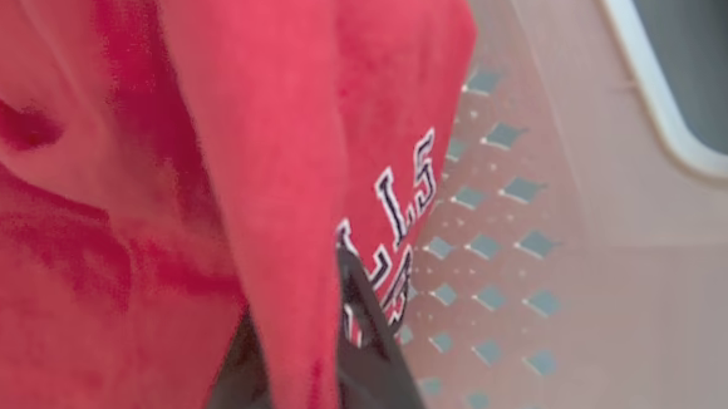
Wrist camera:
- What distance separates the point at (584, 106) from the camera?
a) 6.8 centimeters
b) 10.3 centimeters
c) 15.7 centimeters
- b
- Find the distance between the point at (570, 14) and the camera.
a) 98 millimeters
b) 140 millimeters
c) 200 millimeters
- a
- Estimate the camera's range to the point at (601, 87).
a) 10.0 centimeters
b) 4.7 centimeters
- a
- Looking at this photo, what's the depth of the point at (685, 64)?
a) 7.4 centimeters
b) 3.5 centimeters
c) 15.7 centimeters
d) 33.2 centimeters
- d
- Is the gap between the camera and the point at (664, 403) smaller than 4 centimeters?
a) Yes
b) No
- b
